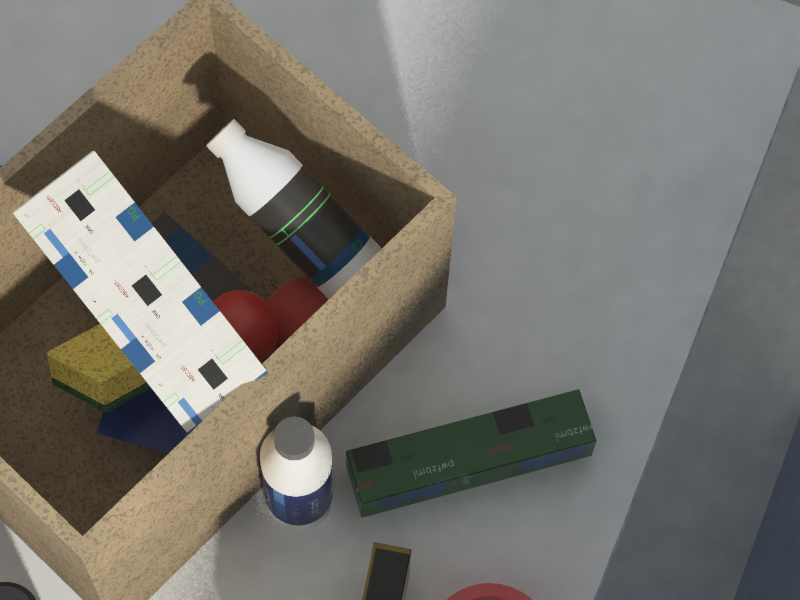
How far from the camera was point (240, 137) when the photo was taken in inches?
64.25

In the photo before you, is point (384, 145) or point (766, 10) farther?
point (766, 10)

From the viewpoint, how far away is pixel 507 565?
1.71 m

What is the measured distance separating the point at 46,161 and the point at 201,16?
0.17m

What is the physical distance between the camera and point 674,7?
190.1 cm

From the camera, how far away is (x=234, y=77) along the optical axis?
1.73 metres

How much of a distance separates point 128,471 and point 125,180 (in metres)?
0.24

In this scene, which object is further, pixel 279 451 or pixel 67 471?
pixel 67 471

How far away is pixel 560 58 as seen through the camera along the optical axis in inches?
74.01

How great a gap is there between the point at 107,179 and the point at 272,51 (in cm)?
19.5

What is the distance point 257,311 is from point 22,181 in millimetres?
201

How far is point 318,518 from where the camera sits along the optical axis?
1.70m

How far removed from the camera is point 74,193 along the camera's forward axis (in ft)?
4.93

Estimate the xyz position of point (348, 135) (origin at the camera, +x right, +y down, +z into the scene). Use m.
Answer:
(-0.039, -0.125, 1.628)

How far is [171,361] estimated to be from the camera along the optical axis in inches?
59.86

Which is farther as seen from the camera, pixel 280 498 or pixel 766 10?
pixel 766 10

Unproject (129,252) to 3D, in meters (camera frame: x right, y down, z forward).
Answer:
(-0.190, -0.033, 1.511)
